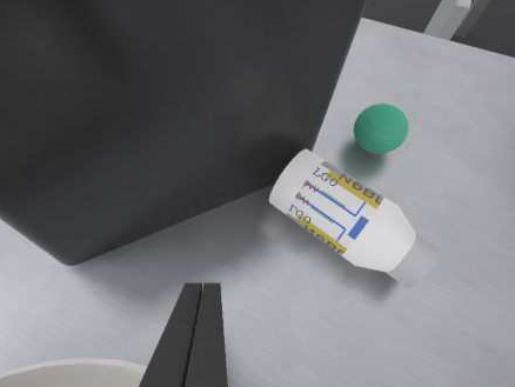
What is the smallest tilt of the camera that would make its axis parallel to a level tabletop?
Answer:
roughly 59°
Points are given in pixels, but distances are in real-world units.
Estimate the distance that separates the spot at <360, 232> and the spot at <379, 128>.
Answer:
roughly 9.3cm
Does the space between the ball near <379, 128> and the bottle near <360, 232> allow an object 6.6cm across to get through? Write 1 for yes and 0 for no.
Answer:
0
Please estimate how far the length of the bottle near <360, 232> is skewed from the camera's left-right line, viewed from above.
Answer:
roughly 39°
